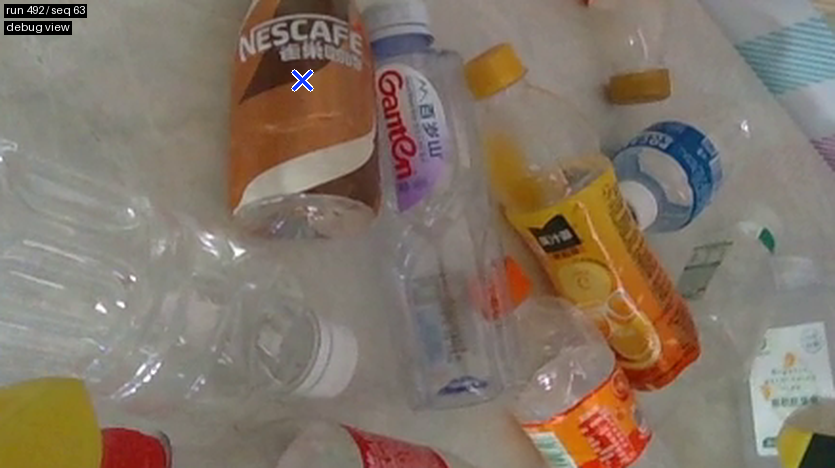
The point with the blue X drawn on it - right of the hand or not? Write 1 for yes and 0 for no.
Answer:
0
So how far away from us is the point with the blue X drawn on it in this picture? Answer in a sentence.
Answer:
I'd say 0.276 m.
